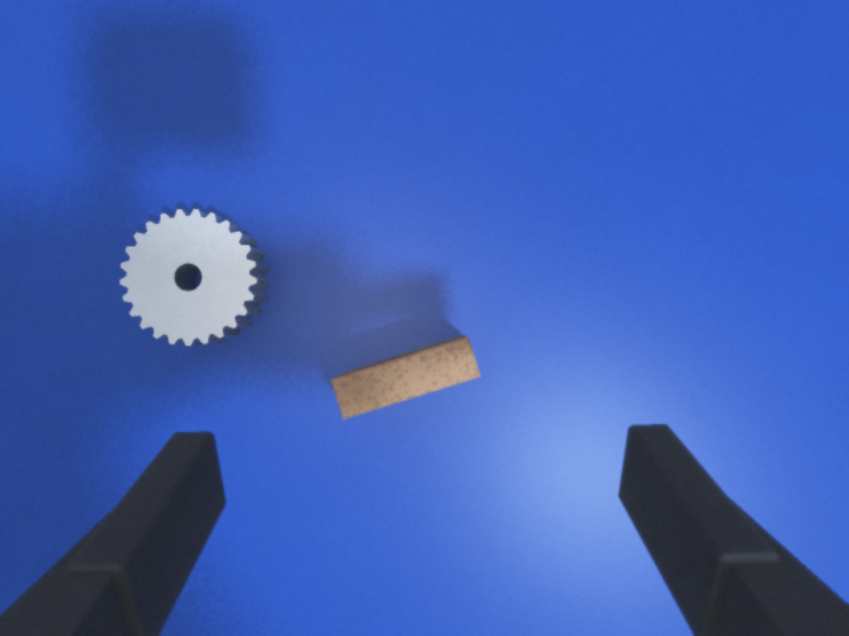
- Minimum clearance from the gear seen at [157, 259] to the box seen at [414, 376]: 4.4 centimeters
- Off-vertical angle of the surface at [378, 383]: 90 deg
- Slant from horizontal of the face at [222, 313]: 0 deg
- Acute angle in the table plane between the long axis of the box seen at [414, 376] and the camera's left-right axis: 17 deg
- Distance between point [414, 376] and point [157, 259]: 11.3 centimeters
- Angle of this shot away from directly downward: 1 deg
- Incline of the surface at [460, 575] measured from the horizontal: 0 deg
